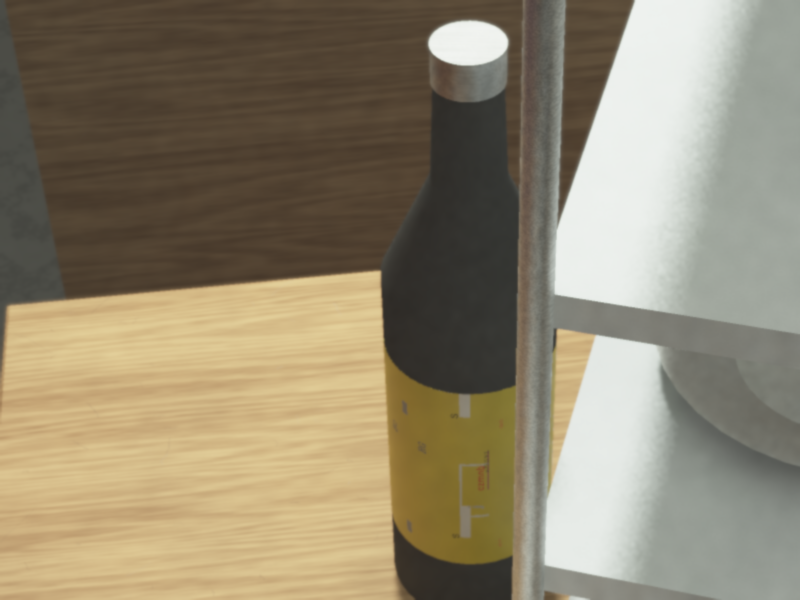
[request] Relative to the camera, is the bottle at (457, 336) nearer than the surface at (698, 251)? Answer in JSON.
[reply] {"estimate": false}
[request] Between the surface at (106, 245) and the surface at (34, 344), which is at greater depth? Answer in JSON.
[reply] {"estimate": "surface at (106, 245)"}
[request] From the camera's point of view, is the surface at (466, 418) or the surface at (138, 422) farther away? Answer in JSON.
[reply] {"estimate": "surface at (138, 422)"}
